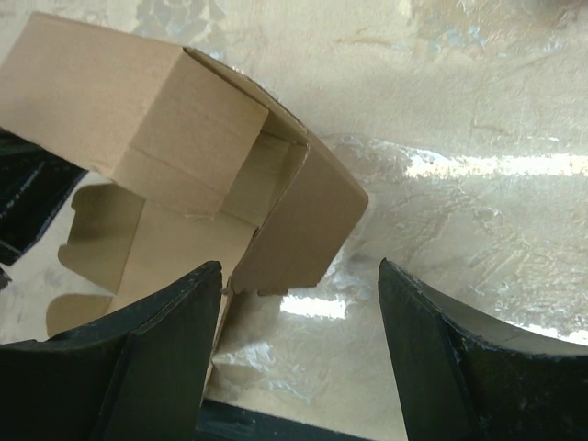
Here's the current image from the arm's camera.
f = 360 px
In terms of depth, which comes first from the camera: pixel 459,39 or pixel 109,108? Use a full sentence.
Comparing how far pixel 459,39 and pixel 109,108 are from the camera, the nearer is pixel 109,108.

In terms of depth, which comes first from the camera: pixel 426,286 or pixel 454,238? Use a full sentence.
Comparing how far pixel 426,286 and pixel 454,238 are from the camera, the nearer is pixel 426,286.

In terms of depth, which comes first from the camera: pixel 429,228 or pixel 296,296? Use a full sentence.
Comparing how far pixel 429,228 and pixel 296,296 are from the camera, the nearer is pixel 429,228.

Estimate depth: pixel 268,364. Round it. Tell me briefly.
The camera's distance to pixel 268,364 comes out to 23 cm.

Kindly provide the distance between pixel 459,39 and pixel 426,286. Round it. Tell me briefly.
The distance of pixel 459,39 from pixel 426,286 is about 15 cm.

